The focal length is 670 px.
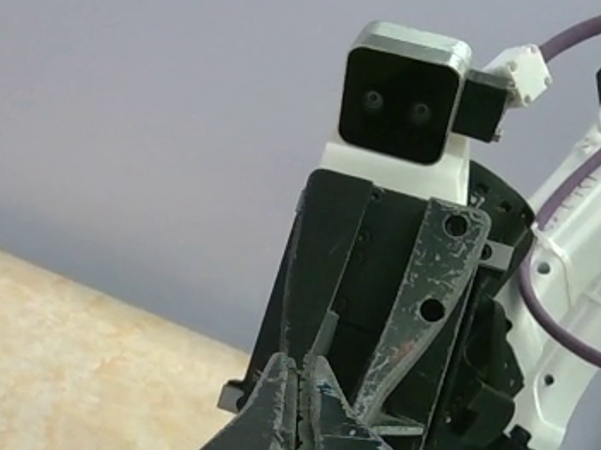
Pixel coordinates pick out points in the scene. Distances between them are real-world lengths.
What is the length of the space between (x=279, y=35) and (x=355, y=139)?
1.685 ft

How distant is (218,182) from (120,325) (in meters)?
0.197

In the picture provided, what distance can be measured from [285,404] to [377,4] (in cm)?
66.7

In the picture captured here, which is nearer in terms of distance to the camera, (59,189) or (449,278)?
(449,278)

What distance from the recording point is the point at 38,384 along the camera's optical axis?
1.856 feet

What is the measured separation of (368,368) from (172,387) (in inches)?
18.73

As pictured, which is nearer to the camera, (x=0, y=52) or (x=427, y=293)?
(x=427, y=293)

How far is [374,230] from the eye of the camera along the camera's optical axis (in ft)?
0.775

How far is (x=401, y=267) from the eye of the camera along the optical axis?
0.229 meters

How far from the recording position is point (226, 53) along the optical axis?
2.465ft

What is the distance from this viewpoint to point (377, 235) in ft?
0.772

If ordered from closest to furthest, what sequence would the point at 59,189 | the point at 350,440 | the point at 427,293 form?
the point at 350,440 < the point at 427,293 < the point at 59,189

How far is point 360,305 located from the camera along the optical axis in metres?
0.229

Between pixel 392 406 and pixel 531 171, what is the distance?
1.859ft

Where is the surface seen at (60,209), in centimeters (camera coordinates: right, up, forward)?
(-29.1, 1.8, 81.4)

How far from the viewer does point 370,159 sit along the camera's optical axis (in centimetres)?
25.8

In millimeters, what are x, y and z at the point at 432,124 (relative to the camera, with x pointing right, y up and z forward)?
(48, 36, 246)

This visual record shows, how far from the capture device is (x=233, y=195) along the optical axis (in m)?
0.779

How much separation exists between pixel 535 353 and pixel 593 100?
412 mm

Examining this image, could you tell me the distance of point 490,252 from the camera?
0.244m

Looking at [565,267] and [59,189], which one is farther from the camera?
[59,189]

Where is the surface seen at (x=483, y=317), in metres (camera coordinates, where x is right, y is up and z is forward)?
(0.094, -0.048, 0.341)

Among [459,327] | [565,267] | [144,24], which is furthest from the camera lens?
[144,24]
